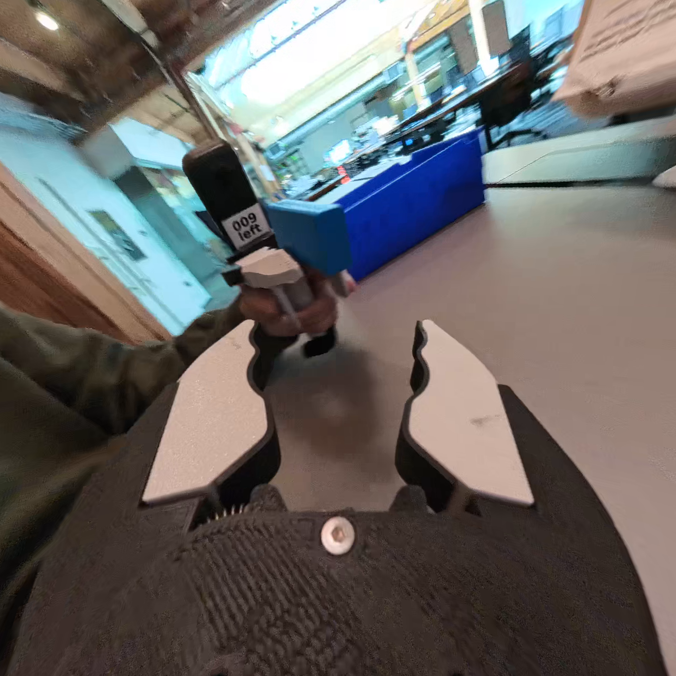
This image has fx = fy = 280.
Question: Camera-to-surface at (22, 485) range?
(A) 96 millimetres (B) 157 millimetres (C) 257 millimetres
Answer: C

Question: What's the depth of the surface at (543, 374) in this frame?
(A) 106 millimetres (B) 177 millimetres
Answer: B

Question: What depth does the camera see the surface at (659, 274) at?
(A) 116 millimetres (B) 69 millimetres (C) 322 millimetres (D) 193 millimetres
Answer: D

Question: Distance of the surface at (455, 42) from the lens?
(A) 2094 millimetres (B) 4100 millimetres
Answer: A

